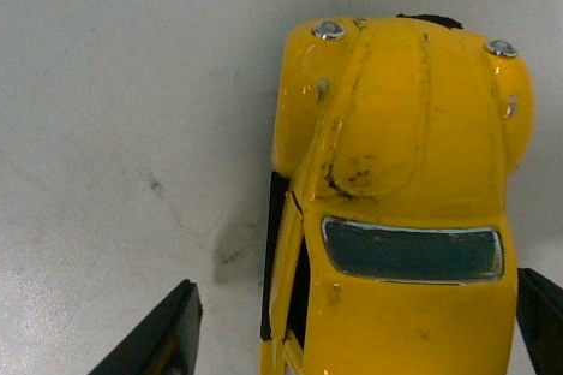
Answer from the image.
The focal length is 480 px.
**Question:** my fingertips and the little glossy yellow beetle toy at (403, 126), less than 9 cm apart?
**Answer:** Yes.

